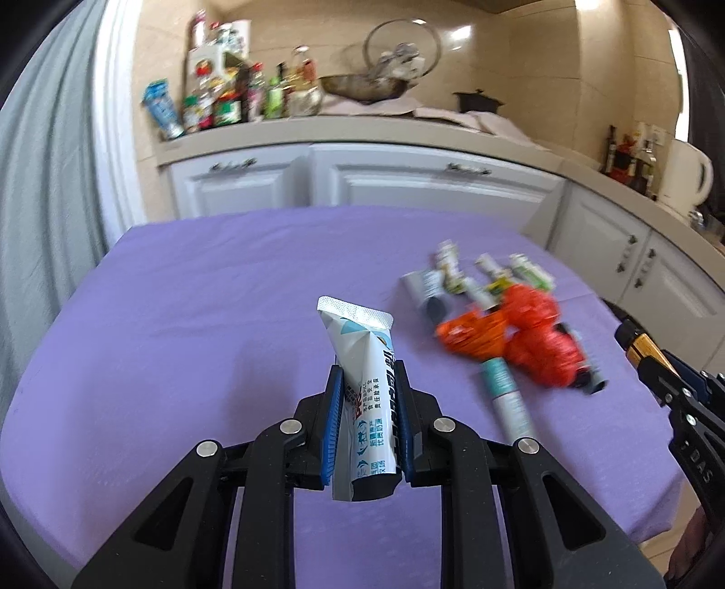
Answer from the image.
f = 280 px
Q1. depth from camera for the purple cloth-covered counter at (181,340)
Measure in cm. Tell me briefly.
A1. Maybe 21.0 cm.

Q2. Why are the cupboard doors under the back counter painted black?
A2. The cupboard doors aren't black; they are white.

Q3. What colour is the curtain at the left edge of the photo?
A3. Grey-blue.

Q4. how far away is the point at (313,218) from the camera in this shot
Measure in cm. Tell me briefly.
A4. Close to 43.1 cm.

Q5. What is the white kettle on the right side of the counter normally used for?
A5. It is normally used for boiling water.

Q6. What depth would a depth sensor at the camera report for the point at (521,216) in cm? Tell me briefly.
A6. 73.2 cm or so.

